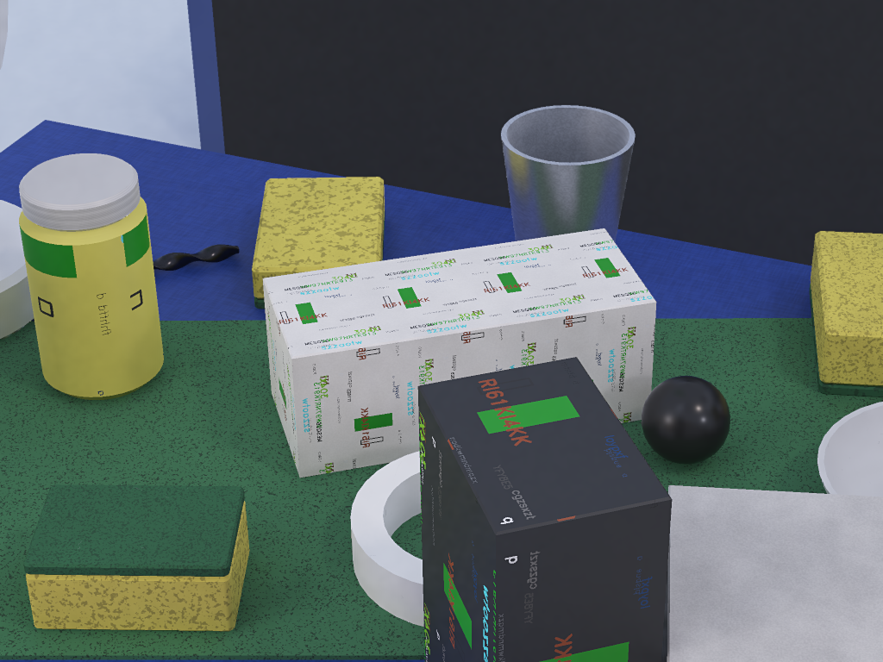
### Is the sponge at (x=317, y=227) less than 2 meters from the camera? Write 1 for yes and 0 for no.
1

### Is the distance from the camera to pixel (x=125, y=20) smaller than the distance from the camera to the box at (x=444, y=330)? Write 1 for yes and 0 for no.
0

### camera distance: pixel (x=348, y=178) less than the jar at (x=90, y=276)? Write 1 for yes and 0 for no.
0

